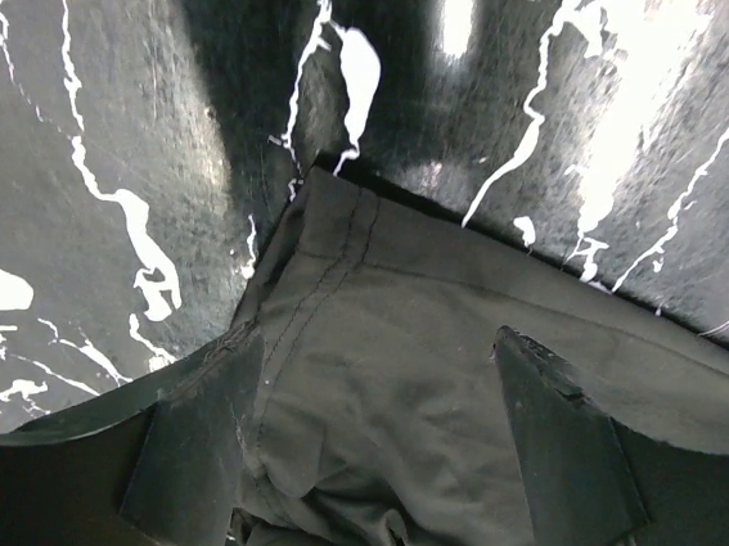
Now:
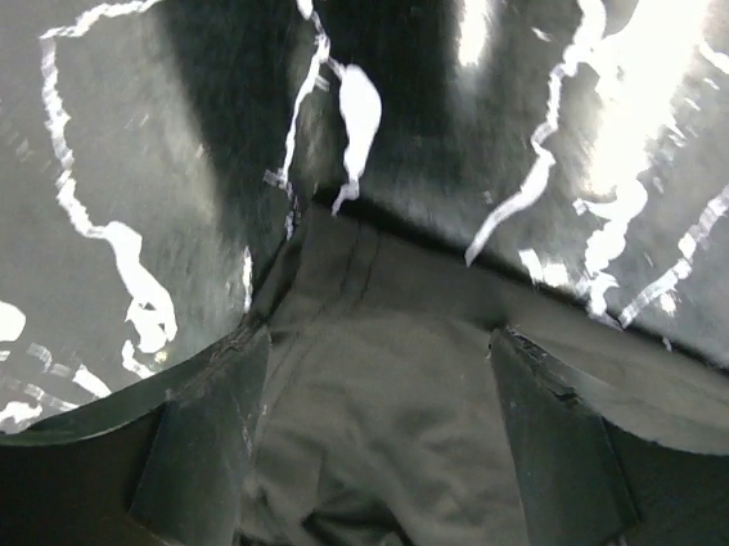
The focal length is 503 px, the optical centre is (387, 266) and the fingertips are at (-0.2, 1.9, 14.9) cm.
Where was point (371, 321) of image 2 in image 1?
[371, 289]
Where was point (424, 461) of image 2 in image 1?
[424, 435]
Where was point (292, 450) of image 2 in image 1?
[294, 425]
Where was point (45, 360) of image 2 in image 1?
[51, 335]
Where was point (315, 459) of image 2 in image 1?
[316, 435]
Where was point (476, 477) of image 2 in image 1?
[474, 451]
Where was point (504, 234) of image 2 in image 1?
[497, 197]
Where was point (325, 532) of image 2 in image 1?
[327, 508]
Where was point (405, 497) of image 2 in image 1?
[405, 473]
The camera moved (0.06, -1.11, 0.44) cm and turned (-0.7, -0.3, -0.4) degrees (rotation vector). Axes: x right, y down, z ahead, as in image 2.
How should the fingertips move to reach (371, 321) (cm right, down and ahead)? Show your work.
Match in image 1: (371, 289)
Lens distortion: small
Corrected for the turn = (371, 289) rotated by (0.7, 0.3, 0.4) degrees = (374, 283)
Parallax in y = 283 − 321 = -38 px
Pixels from centre = 283 − 266 = 17 px
Depth = (focal length × move down − pixels from centre × move ahead) / parallax = (503 × (-1.11) − 17 × 0.44) / (-38) = (-558.33 − 7.48) / (-38) = -565.81 / (-38) = 14.9 cm
Right of the camera = (x − centre x) × depth / focal length = (371 − 387) × 14.9 / 503 = -0.5 cm
Down from the camera = (y − centre y) × depth / focal length = (321 − 266) × 14.9 / 503 = 1.6 cm
From the fingertips = (right, down, depth) − fingertips = (-0.5, 1.6, 14.9) − (-0.2, 1.9, 14.9) = (-0.3, -0.3, 0.0) cm
Would the fingertips close on that exact spot? yes
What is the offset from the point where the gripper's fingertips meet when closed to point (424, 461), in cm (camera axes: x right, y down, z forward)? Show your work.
Match in image 1: (424, 435)
Lens distortion: small
Corrected for the turn = (424, 435) rotated by (0.7, 0.3, 0.4) degrees = (425, 429)
Parallax in y = 429 − 461 = -32 px
Pixels from centre = 429 − 266 = 163 px
Depth = (focal length × move down − pixels from centre × move ahead) / parallax = (503 × (-1.11) − 163 × 0.44) / (-32) = (-558.33 − 71.72) / (-32) = -630.05 / (-32) = 19.7 cm
Right of the camera = (x − centre x) × depth / focal length = (424 − 387) × 19.7 / 503 = 1.4 cm
Down from the camera = (y − centre y) × depth / focal length = (461 − 266) × 19.7 / 503 = 7.6 cm
From the fingertips = (right, down, depth) − fingertips = (1.4, 7.6, 19.7) − (-0.2, 1.9, 14.9) = (1.6, 5.7, 4.8) cm
Would the fingertips close on that exact spot? no
